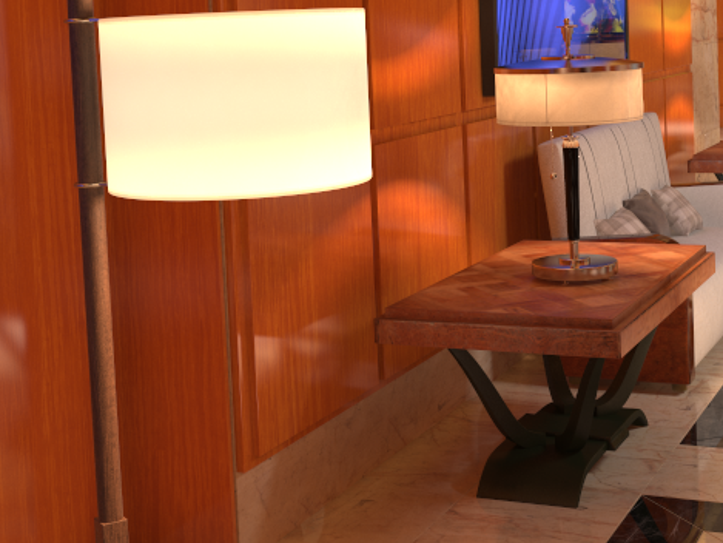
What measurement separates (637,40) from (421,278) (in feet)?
10.3

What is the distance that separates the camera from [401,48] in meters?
4.44

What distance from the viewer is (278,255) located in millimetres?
3749

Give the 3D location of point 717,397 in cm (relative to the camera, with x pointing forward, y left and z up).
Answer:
(507, -131, -46)

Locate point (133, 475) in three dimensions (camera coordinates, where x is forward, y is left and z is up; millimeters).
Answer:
(3803, 617, -548)

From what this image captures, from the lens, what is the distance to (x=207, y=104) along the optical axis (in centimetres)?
140

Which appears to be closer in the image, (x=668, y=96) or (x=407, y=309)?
(x=407, y=309)

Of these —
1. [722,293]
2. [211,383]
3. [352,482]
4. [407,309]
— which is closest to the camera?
[211,383]

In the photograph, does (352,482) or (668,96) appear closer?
(352,482)

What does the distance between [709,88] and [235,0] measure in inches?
250

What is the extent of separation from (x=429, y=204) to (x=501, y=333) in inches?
39.2

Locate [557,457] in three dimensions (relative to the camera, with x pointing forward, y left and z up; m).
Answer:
(4.19, -0.59, -0.56)

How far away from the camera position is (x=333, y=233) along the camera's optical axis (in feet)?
13.3

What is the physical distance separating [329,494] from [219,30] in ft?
9.67

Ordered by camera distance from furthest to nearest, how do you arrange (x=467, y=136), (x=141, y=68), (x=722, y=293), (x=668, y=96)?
(x=668, y=96) > (x=722, y=293) > (x=467, y=136) > (x=141, y=68)

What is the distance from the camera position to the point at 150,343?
3.70 m

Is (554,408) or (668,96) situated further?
(668,96)

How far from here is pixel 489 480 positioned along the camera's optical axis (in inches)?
164

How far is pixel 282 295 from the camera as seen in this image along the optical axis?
3780mm

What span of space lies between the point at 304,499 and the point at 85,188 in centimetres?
254

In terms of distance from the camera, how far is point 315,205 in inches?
155

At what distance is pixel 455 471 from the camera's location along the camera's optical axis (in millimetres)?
4407

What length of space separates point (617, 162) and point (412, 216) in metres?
1.58
